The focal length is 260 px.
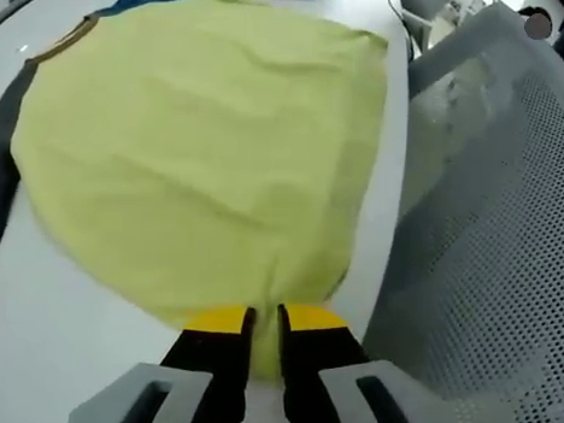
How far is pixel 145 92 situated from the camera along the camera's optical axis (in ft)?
0.565

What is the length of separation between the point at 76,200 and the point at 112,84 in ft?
0.382

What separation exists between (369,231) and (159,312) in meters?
0.130

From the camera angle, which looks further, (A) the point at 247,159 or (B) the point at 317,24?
(B) the point at 317,24

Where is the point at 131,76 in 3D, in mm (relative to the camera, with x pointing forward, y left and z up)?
(178, 134, 121)

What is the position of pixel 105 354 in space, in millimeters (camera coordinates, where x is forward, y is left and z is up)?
(98, 92, -81)

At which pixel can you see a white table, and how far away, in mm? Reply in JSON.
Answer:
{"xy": [71, 323], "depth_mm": 99}

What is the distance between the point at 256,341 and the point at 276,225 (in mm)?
65

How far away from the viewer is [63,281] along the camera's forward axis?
107mm

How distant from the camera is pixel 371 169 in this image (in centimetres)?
17.3

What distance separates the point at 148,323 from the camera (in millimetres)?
111

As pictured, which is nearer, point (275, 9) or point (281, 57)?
point (281, 57)

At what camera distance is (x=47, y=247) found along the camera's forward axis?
11.1 cm

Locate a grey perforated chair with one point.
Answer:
[505,240]

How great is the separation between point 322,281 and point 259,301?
0.036 metres

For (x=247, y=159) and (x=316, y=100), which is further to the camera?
(x=316, y=100)

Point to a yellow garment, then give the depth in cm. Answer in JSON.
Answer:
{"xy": [204, 142], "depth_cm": 16.0}

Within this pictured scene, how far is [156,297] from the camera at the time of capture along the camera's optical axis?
0.387ft

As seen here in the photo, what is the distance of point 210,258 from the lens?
132 mm

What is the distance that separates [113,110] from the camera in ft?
0.527
